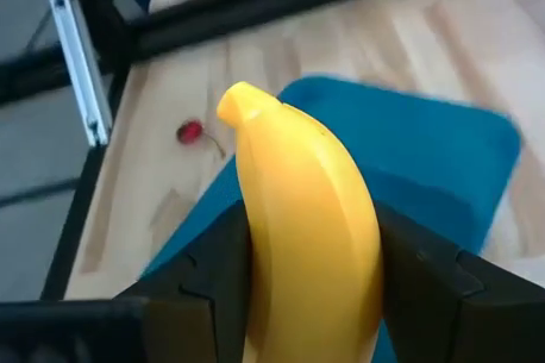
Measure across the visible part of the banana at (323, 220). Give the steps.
Actual size ≈ 2.8 cm
Edge pixels: (250, 230), (375, 214)
Apparent size = √((375 - 250)² + (230 - 214)²) = 126 px
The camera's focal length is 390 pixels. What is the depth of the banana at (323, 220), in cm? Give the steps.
Distance from the camera = focal length · actual size / apparent size = 390 · 2.8 / 126 = 8.7 cm
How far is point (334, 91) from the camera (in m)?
0.22
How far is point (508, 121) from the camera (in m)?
0.17
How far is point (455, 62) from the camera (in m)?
0.29
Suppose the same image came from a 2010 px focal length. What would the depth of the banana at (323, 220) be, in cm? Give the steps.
Distance from the camera = focal length · actual size / apparent size = 2010 · 2.8 / 126 = 44.7 cm
